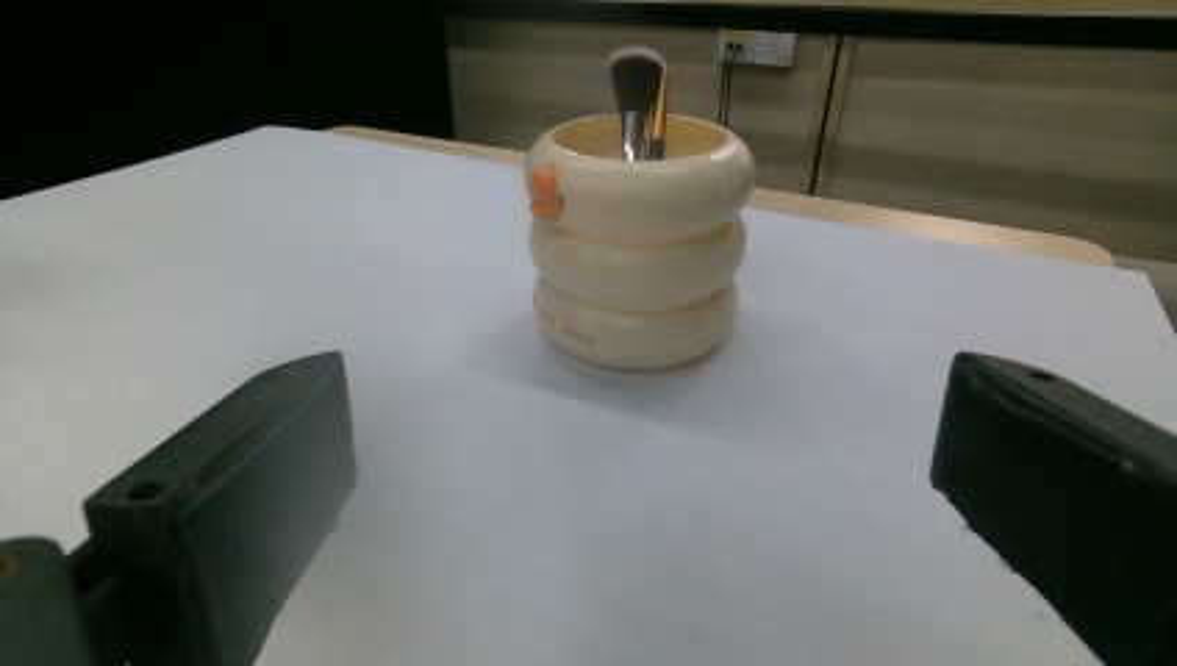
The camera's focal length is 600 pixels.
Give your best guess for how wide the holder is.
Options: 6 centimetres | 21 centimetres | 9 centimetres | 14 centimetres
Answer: 9 centimetres
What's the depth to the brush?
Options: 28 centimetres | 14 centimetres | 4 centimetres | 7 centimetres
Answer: 28 centimetres
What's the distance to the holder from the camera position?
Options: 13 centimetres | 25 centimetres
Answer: 25 centimetres
